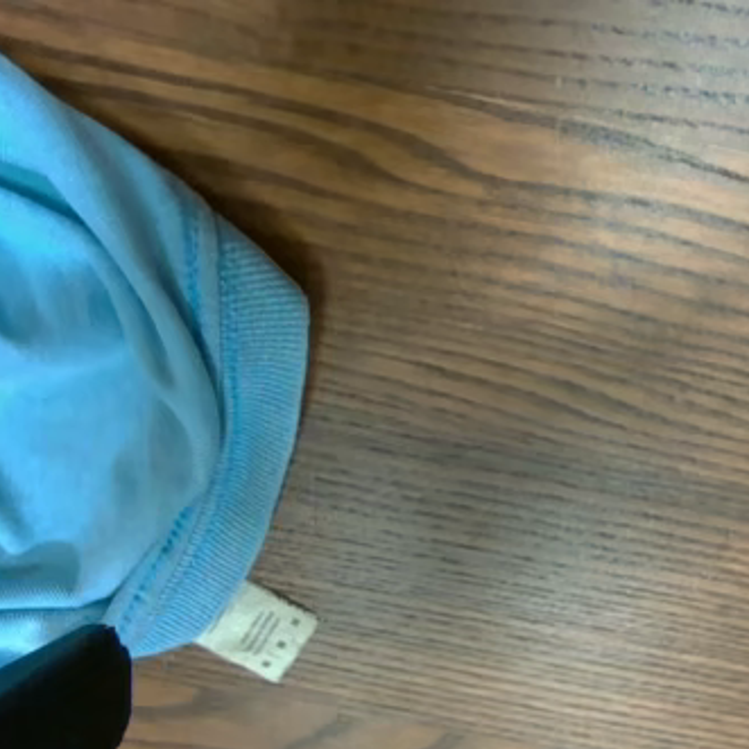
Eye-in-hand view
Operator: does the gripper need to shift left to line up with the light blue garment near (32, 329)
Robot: Yep.
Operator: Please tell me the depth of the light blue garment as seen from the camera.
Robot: 6.1 in.
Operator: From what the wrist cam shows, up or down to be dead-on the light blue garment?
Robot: Up.
